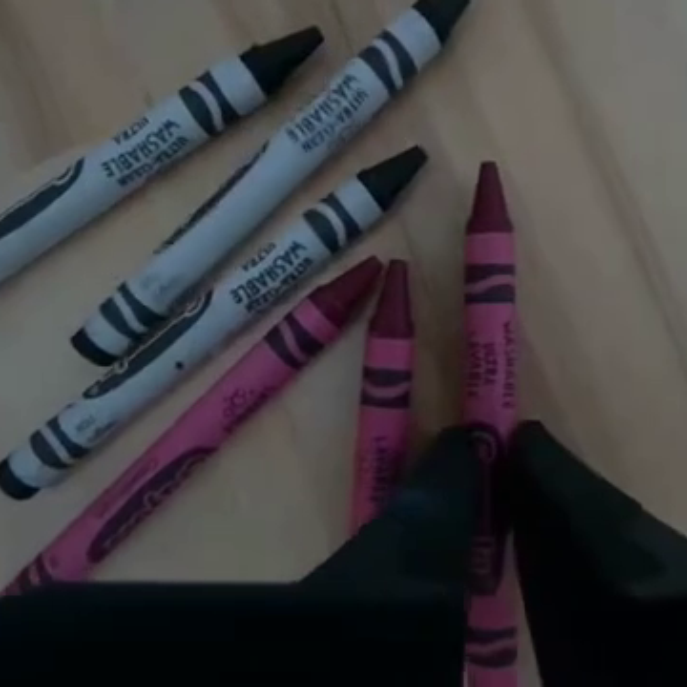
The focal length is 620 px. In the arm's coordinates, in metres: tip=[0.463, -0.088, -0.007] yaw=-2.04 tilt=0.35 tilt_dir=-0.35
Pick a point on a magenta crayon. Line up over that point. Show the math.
Magenta crayon: at (382, 441)
Where the gripper would land: (485, 451)
Gap right in the image ≈ -0.017 m
Gap up in the image ≈ 0.004 m
Image right, in the arm's axes = (cos(yaw), sin(yaw)) = (cos(-2.04), sin(-2.04)) = (-0.452, -0.892)
Image up, in the arm's axes = (-sin(yaw), cos(yaw)) = (0.892, -0.452)
Move = gap right * image right + gap up * image up = -0.017 * (-0.452, -0.892) + 0.004 * (0.892, -0.452) = (0.011, 0.013) m
Target = tip + move = (0.463, -0.088) + (0.011, 0.013) = (0.474, -0.075) m
Distance to move = sqrt(0.011^2 + 0.013^2) = 0.017 m
Lined up to begin with (within 0.02 m)? 0.017 < 0.02, so yes
